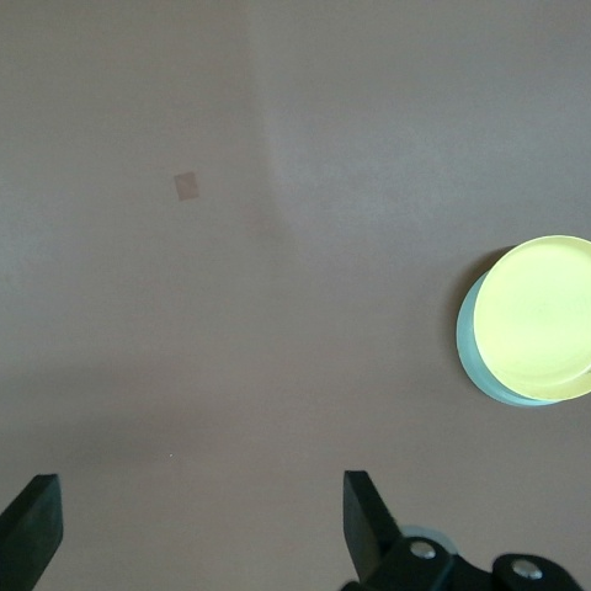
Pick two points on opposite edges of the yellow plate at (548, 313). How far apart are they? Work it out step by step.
Actual span ≈ 18.6 cm
Edge pixels: (549, 237), (549, 399)
Apparent span = 399 − 237 = 162 px
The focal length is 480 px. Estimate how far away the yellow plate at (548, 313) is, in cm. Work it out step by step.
Distance = focal length × actual span / apparent span = 480 × 18.6 / 162 = 55.1 cm
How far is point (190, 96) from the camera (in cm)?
54.4
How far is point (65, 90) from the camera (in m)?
0.543
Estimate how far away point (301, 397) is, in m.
0.568
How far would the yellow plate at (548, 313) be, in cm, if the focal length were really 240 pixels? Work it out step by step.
Distance = focal length × actual span / apparent span = 240 × 18.6 / 162 = 27.6 cm
